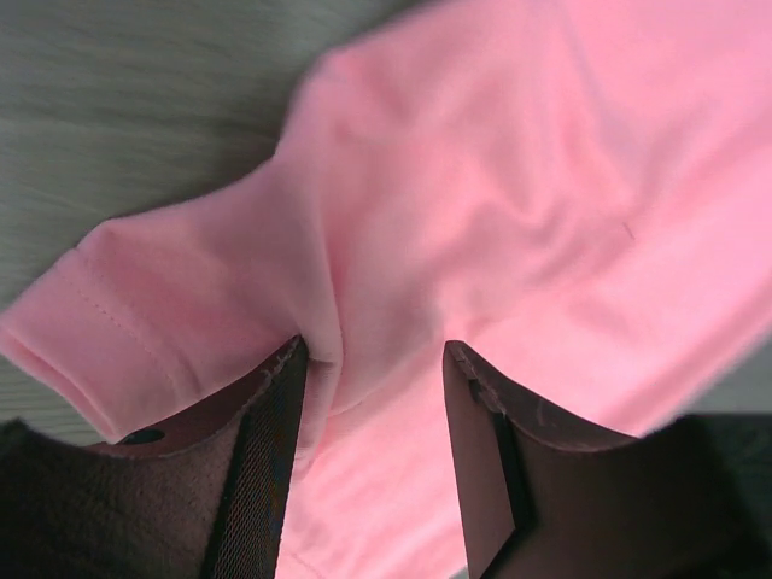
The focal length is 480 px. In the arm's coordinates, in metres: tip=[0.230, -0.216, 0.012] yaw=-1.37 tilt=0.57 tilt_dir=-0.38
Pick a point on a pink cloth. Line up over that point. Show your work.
Pink cloth: at (532, 181)
Spot straight below the gripper: (371, 343)
Gap right in the image ≈ 0.051 m
Gap up in the image ≈ 0.049 m
Image right, in the arm's axes = (cos(yaw), sin(yaw)) = (cos(-1.37), sin(-1.37)) = (0.199, -0.980)
Image up, in the arm's axes = (-sin(yaw), cos(yaw)) = (0.980, 0.199)
Move = gap right · image right + gap up · image up = 0.051 · (0.199, -0.980) + 0.049 · (0.980, 0.199) = (0.058, -0.040) m
Target = tip + move = (0.230, -0.216) + (0.058, -0.040) = (0.288, -0.256) m
Length of the move = √(0.058² + (-0.040)²) = 0.070 m
Lined up before moving (within 0.02 m)? 0.070 ≥ 0.02, so no
